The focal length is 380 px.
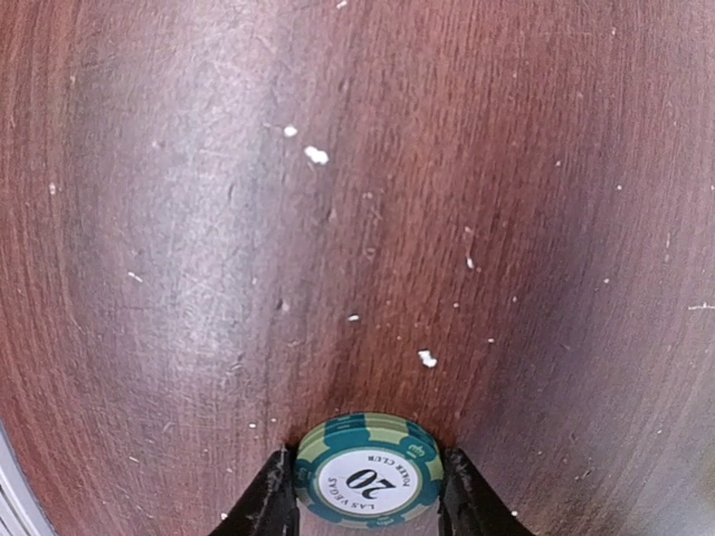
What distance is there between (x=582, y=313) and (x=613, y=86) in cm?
5.4

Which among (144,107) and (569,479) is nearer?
(144,107)

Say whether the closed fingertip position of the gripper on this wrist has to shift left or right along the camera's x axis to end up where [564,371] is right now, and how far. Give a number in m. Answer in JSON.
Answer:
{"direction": "right", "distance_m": 0.050}

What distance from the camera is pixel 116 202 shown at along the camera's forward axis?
0.245 ft

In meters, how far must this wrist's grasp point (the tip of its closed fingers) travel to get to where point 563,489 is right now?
0.068

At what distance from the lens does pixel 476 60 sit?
0.067m

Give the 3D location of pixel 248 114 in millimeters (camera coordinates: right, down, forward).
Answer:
(-23, -30, 70)

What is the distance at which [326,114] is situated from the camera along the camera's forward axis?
0.070 m

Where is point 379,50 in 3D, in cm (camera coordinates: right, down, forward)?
(0.3, -4.2, 6.6)

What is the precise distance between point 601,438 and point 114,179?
0.495ft

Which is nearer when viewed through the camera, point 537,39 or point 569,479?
point 537,39

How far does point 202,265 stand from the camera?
7.8cm

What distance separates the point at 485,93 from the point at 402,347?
0.057 metres

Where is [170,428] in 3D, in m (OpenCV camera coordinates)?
(-0.055, 0.046, 0.091)

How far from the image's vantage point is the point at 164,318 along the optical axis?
8.2 centimetres

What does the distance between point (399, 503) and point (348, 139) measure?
0.090 m

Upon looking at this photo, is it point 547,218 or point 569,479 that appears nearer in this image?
point 547,218

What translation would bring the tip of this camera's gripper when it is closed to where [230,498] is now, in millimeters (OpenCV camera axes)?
(-43, 19, 6)

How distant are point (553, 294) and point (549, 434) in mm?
44

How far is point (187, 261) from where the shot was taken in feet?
0.256

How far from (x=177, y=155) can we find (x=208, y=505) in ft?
0.349

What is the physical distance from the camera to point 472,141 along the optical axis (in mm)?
71

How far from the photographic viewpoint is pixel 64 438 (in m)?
0.096

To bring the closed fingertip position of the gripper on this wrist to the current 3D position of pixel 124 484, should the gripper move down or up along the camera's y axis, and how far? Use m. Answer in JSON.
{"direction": "down", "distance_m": 0.023}

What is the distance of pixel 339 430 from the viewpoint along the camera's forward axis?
84 mm
